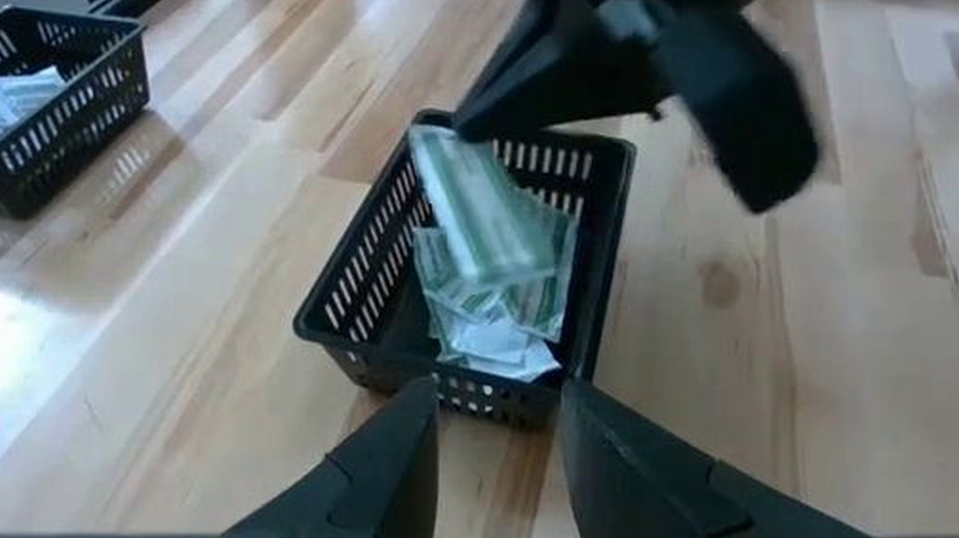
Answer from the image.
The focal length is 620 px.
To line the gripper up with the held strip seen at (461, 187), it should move 7 mm left and 16 mm up.
